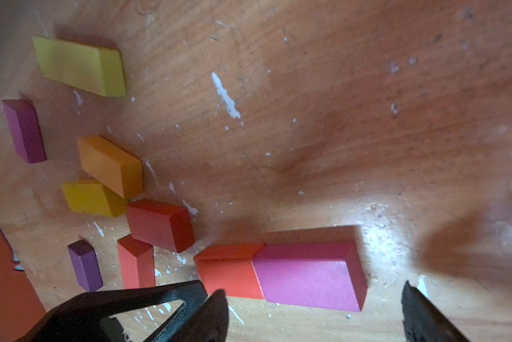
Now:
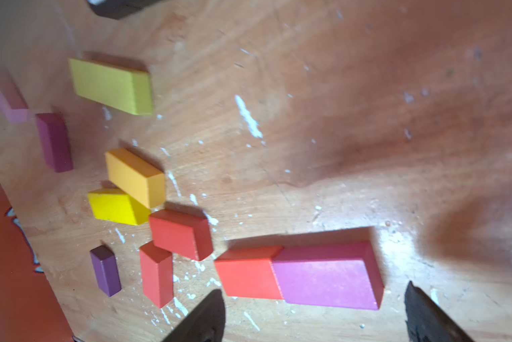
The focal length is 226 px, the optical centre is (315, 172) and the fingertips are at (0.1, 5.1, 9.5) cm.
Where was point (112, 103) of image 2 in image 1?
[80, 84]
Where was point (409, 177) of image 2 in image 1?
[395, 155]
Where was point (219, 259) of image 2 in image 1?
[201, 256]
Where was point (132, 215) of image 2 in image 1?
[107, 206]
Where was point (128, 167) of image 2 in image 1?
[101, 154]
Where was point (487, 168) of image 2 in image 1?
[478, 144]
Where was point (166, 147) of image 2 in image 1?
[142, 132]
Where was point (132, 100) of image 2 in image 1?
[100, 79]
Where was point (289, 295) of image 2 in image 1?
[270, 295]
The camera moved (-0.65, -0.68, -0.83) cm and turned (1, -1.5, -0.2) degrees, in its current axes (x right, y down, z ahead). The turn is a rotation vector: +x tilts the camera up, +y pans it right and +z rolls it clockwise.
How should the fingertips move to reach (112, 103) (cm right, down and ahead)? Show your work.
Match in image 1: (80, 84)
Lens distortion: small
Without the rotation = (80, 84) rotated by (-1, 1.5, 0.2) degrees = (94, 90)
Shift in x = 94 - 112 = -18 px
Pixels from centre = 94 - 315 = -221 px
Depth = (focal length * move right - pixels from centre * move ahead) / shift = (226 * (-0.65) - (-221) * (-0.83)) / (-18) = (-146.9 - 183.43) / (-18) = -330.33 / (-18) = 18.4 cm
Right of the camera ≈ -16.6 cm
Down from the camera ≈ -5.2 cm
From the fingertips = (right, down, depth) - fingertips = (-16.6, -5.2, 18.4) - (0.1, 5.1, 9.5) = (-16.7, -10.3, 8.9) cm
Between the fingers? no
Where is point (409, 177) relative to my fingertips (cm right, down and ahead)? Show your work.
Match in image 1: (395, 155)
Lens distortion: small, but non-square pixels can throw off triangulation
Depth by eye ≈ 10.6 cm
Right of the camera = (x - centre x) * depth / focal length = (409 - 315) * 10.6 / 226 = 4.4 cm
Down from the camera = (y - centre y) * depth / focal length = (177 - 172) * 10.6 / 226 = 0.2 cm
From the fingertips = (right, down, depth) - fingertips = (4.4, 0.2, 10.6) - (0.1, 5.1, 9.5) = (4.3, -4.9, 1.1) cm
Between the fingers? no
